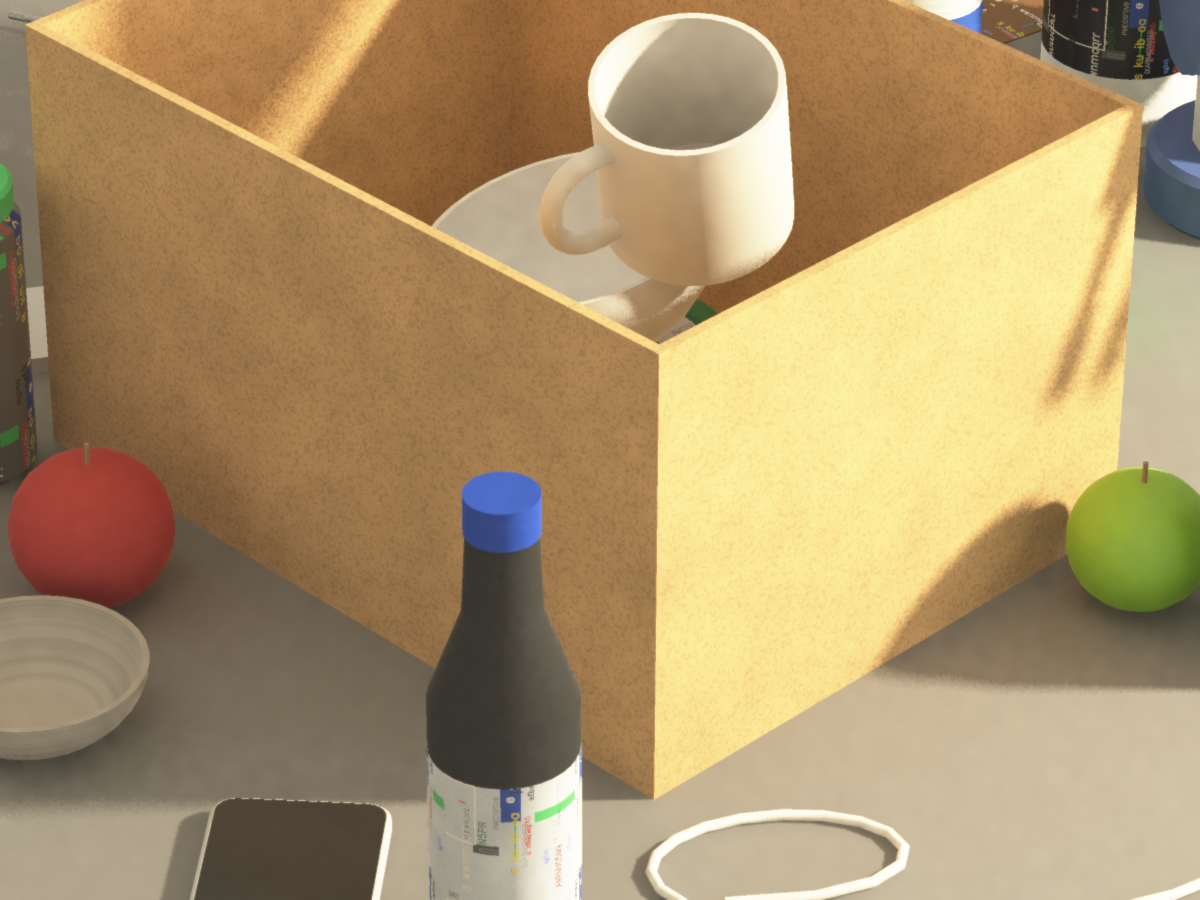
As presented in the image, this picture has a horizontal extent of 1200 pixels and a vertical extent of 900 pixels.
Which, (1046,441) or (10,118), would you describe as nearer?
(1046,441)

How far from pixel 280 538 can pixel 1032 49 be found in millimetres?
615

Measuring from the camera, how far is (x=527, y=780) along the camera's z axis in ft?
5.988

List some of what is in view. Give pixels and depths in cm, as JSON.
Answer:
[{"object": "mug", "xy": [684, 192], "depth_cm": 205.0}]

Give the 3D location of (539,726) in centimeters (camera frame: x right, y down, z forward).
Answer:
(-2.3, 10.5, 181.6)

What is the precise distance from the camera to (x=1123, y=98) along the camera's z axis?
208.0 cm

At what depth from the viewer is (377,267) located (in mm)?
2012

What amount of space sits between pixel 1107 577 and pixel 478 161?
0.449 metres

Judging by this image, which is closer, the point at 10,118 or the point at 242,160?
the point at 242,160

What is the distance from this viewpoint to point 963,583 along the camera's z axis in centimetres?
212.0

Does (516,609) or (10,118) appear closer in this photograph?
(516,609)

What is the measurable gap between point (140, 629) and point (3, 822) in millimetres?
150

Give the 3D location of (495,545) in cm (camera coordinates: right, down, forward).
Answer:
(-3.9, 3.6, 178.4)

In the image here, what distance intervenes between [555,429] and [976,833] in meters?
0.246

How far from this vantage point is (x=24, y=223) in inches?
95.60

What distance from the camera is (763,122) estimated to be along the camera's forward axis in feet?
6.695

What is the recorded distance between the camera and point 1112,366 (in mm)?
2139

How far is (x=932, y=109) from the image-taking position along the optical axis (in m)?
2.165
